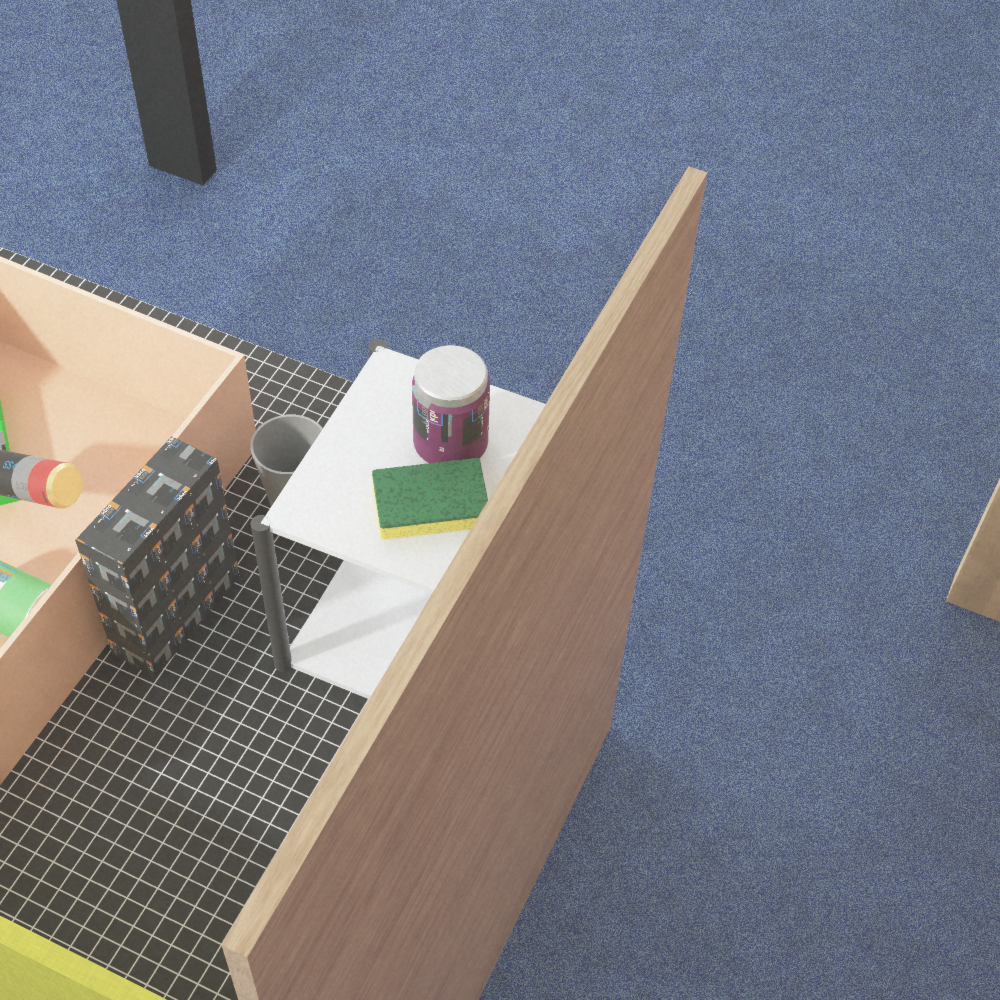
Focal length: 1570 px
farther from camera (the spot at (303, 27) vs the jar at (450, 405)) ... spot at (303, 27)
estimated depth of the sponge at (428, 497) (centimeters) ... 156
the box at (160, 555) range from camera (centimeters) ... 165
